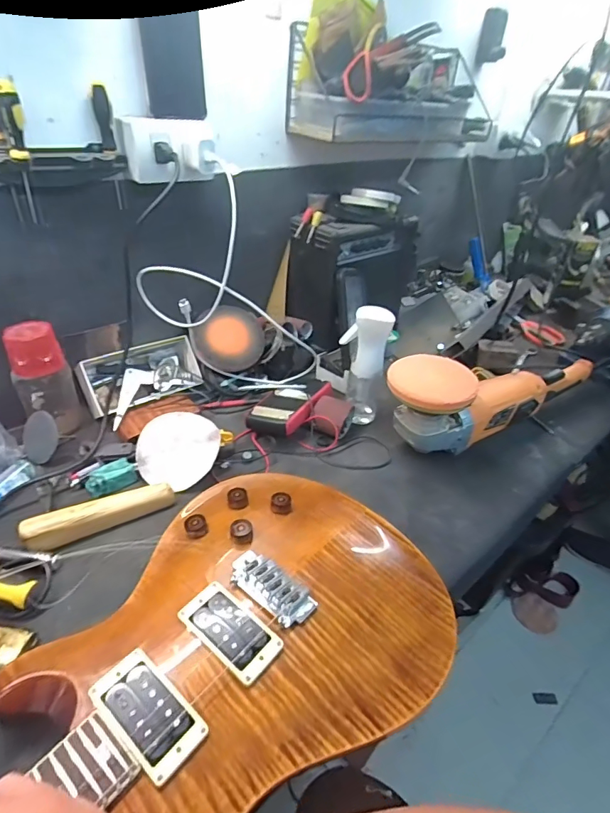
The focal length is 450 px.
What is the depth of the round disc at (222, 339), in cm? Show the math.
Edges: (190, 339), (265, 339)
Real span ≈ 13.2 cm
Span in pixels = 265 - 190 = 75 px
Depth = focal length × real span / span in pixels = 450 × 13.2 / 75 = 79.2 cm
